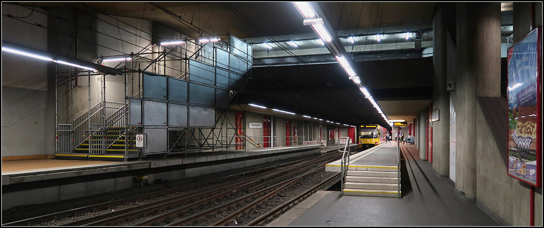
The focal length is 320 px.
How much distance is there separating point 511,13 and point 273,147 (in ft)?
64.8

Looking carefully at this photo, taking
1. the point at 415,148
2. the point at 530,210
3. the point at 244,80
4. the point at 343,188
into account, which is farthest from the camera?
the point at 415,148

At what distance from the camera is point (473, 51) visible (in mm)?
7766

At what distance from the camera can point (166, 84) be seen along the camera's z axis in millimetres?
13969

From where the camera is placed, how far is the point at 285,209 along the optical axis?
336 inches

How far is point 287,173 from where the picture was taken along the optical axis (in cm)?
1630

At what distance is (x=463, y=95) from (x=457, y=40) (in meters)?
1.69

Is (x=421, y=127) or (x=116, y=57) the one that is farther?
(x=421, y=127)

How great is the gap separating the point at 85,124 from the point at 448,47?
15.0m

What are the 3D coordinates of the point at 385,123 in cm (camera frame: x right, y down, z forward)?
(2204, 186, 6244)

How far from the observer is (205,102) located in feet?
53.9

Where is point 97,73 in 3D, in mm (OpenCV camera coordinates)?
(-7621, -1784, 14008)

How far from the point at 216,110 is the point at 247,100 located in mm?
2291

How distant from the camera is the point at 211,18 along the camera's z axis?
18.4 m

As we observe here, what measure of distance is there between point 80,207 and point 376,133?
34.8 metres

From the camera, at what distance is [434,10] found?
14836mm

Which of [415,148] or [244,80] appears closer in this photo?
[244,80]

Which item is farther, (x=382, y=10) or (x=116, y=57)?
(x=382, y=10)

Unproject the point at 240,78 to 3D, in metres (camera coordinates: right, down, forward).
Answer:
(-2.04, -2.29, 20.45)

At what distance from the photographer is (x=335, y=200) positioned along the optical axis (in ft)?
27.1

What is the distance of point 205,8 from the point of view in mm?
16562

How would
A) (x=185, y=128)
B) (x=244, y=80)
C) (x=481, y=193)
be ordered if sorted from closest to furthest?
(x=481, y=193)
(x=185, y=128)
(x=244, y=80)

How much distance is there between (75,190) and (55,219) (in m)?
2.33
